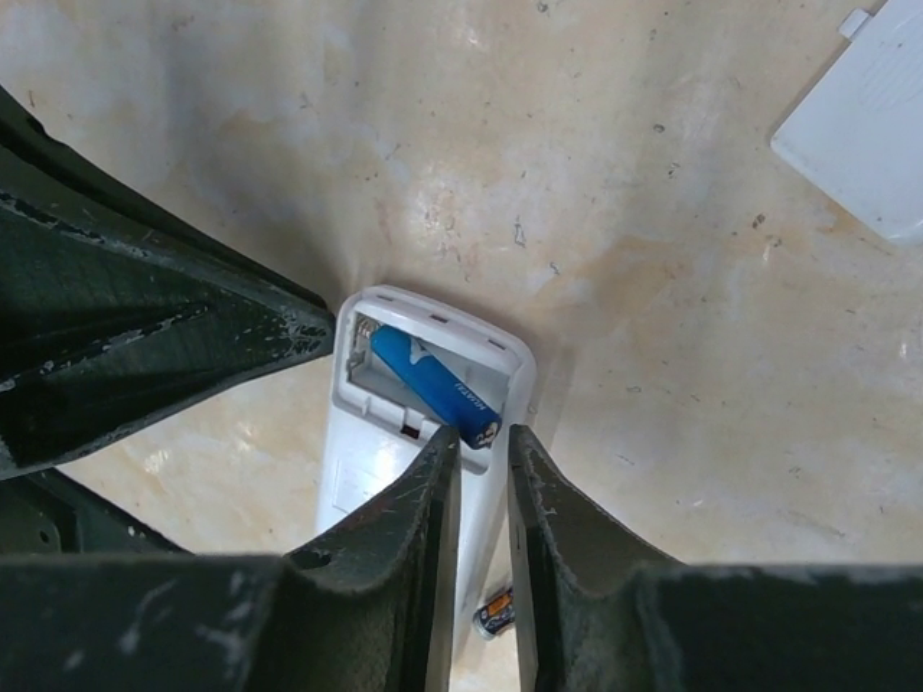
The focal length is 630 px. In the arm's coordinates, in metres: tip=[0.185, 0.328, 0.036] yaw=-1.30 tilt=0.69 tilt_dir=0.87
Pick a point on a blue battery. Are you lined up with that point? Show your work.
Blue battery: pixel (418, 368)
Going straight down, the gripper lands at: (494, 428)
Gap right in the image ≈ -0.020 m
Gap up in the image ≈ 0.013 m
Image right, in the arm's axes = (cos(yaw), sin(yaw)) = (cos(-1.30), sin(-1.30)) = (0.267, -0.964)
Image up, in the arm's axes = (-sin(yaw), cos(yaw)) = (0.964, 0.267)
Move = gap right · image right + gap up · image up = -0.020 · (0.267, -0.964) + 0.013 · (0.964, 0.267) = (0.007, 0.023) m
Target = tip + move = (0.185, 0.328) + (0.007, 0.023) = (0.192, 0.351) m
Length of the move = √(0.007² + 0.023²) = 0.024 m
Lined up (within 0.02 m)? 0.024 ≥ 0.02, so no
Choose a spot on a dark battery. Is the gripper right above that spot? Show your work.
Dark battery: pixel (495, 613)
Going straight down, the gripper lands at: (494, 428)
Gap right in the image ≈ -0.005 m
Gap up in the image ≈ -0.067 m
Image right, in the arm's axes = (cos(yaw), sin(yaw)) = (cos(-1.30), sin(-1.30)) = (0.267, -0.964)
Image up, in the arm's axes = (-sin(yaw), cos(yaw)) = (0.964, 0.267)
Move = gap right · image right + gap up · image up = -0.005 · (0.267, -0.964) + (-0.067) · (0.964, 0.267) = (-0.066, -0.013) m
Target = tip + move = (0.185, 0.328) + (-0.066, -0.013) = (0.119, 0.315) m
Length of the move = √((-0.066)² + (-0.013)²) = 0.067 m
Lined up (within 0.02 m)? 0.067 ≥ 0.02, so no
